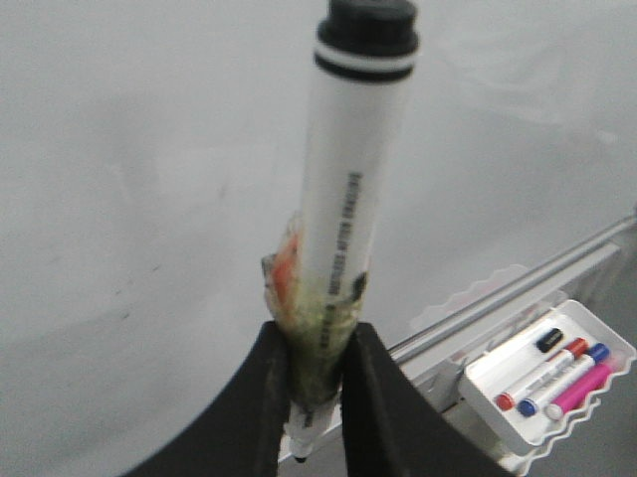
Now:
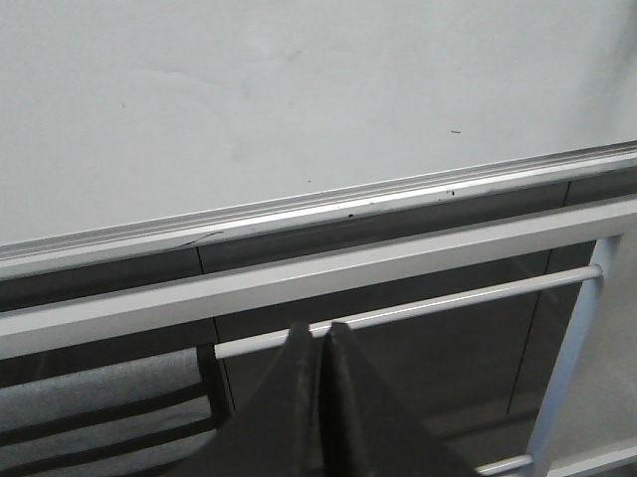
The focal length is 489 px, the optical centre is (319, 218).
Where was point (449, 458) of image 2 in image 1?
on the gripper
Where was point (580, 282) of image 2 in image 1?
out of view
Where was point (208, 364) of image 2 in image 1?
out of view
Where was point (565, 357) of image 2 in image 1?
out of view
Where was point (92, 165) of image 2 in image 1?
out of view
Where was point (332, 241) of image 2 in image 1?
out of view
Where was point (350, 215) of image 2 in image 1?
out of view
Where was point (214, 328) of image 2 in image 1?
out of view
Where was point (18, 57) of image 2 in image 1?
out of view
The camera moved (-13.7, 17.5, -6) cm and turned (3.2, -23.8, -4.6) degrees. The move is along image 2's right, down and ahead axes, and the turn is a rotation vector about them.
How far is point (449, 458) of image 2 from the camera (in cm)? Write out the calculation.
Match in image 1: it moves with the camera, so can't triangulate
Estimated depth: about 6.5 cm
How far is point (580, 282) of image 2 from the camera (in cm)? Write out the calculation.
Match in image 1: out of view, so can't triangulate
Estimated depth: about 39.4 cm
